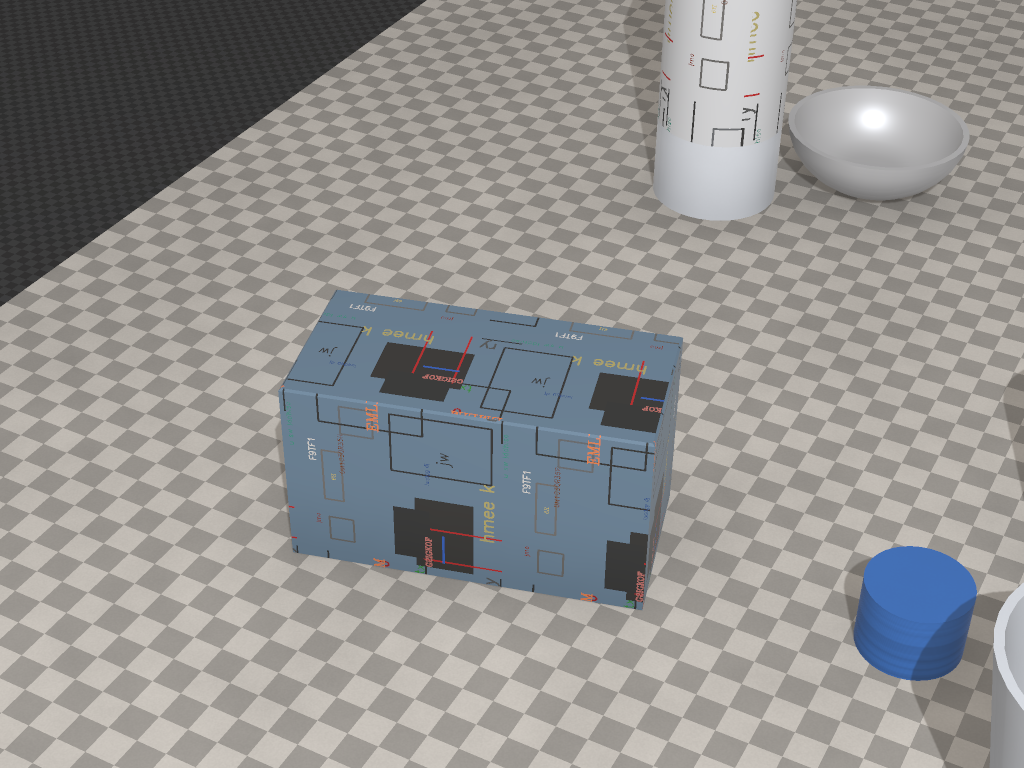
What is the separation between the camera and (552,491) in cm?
57.7

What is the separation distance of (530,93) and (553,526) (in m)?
0.394

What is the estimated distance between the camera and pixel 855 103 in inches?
34.13

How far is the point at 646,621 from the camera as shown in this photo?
59.7cm

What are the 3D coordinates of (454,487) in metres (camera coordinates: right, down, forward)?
(-0.020, 0.036, 0.586)

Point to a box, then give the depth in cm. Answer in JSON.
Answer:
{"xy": [482, 446], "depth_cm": 57.2}

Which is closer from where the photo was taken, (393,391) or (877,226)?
(393,391)

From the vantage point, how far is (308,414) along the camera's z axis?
58.1 centimetres

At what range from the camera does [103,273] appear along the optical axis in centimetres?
77.4

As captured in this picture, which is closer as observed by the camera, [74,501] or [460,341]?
[460,341]

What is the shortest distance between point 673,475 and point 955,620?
138 millimetres

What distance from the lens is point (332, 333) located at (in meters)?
0.605

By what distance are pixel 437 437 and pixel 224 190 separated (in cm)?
30.7

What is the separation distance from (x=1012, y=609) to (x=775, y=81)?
1.193ft

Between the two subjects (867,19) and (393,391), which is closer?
(393,391)

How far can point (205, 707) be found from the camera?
56.2 cm

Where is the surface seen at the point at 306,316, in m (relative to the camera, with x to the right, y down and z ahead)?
(-0.091, -0.030, 0.747)

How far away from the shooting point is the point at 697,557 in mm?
624
